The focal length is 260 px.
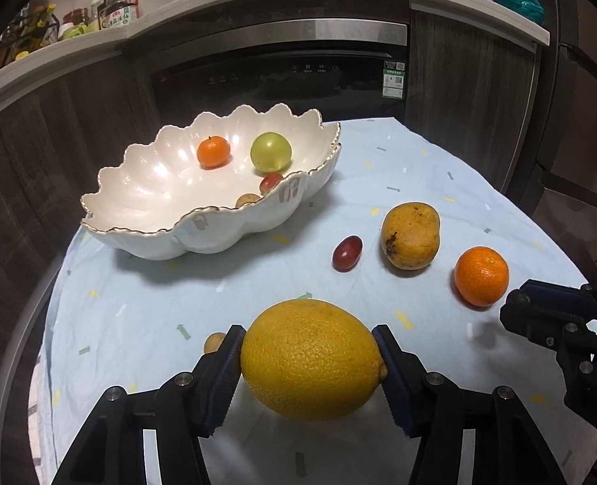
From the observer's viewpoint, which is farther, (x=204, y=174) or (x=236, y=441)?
(x=204, y=174)

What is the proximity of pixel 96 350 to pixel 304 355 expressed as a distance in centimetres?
18.3

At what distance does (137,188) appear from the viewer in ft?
0.896

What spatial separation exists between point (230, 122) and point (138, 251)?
0.261m

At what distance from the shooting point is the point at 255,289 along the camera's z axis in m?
0.184

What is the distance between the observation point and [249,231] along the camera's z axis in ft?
0.632

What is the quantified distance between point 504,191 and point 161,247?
760mm

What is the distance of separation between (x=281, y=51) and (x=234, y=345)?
0.540 m

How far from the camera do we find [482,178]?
0.269m

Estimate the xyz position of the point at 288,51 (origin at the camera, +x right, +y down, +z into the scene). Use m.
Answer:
(-0.024, -0.391, 0.415)

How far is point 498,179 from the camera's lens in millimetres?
505

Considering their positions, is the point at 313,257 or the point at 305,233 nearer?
the point at 313,257

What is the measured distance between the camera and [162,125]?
55.7 centimetres

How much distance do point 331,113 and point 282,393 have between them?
545mm

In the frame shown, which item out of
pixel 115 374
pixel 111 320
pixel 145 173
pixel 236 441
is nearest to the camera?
pixel 236 441

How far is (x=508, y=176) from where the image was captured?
48.9 cm

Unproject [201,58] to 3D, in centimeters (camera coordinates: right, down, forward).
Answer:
(-21.6, -41.5, 43.1)

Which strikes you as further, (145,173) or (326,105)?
(326,105)

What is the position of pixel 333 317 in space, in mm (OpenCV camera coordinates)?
(13, 29, 95)

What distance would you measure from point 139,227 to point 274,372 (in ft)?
0.749

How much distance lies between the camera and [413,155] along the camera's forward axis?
325 mm

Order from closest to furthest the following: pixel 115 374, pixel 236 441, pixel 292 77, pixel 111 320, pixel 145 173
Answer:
pixel 236 441 → pixel 115 374 → pixel 111 320 → pixel 145 173 → pixel 292 77

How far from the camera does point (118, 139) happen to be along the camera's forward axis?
1.505ft
